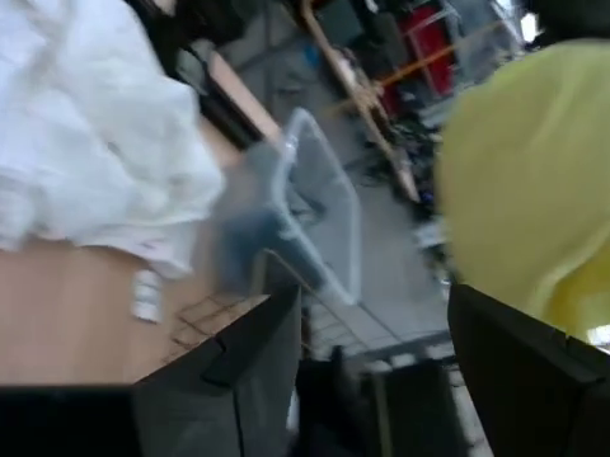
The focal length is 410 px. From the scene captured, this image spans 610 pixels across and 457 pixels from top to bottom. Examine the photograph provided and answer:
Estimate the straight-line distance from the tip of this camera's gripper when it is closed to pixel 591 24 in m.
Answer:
0.22

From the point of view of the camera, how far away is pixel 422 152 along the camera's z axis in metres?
3.87

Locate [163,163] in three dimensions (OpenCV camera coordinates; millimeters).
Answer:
(-143, -66, 428)

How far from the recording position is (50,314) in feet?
1.08

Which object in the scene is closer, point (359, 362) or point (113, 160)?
point (113, 160)

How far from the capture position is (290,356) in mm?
90

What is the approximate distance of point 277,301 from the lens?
9.4 centimetres

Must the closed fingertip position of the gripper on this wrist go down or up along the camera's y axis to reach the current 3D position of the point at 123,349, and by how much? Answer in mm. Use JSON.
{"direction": "down", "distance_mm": 89}

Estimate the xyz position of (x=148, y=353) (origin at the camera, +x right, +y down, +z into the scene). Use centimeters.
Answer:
(-14.7, 11.8, 39.6)

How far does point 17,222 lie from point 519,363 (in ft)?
1.17

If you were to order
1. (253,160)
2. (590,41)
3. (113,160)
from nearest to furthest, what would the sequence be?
(590,41), (113,160), (253,160)

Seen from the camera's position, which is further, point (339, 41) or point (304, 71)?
point (304, 71)

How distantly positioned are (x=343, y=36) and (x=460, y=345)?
2409mm

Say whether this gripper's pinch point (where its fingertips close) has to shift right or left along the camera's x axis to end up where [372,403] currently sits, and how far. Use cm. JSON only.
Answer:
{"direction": "right", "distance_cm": 6.1}

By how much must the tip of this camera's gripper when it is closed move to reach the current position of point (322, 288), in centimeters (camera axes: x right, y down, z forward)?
(0.3, 5.1, 36.8)

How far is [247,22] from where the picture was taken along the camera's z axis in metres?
0.55

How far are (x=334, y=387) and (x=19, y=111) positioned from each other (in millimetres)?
367

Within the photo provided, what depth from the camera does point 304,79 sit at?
400.9cm

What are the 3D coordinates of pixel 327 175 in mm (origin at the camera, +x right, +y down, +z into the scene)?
(37, -85, 666)

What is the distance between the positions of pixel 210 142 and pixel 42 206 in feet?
1.06

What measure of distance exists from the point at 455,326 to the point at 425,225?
4332mm

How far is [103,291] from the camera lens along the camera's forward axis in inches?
14.85

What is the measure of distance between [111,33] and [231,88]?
1.282 ft

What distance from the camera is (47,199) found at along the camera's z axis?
33.3cm

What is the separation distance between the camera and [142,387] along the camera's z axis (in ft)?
0.12

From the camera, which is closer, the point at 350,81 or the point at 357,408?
the point at 357,408

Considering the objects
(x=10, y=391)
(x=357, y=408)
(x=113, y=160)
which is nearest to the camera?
(x=10, y=391)
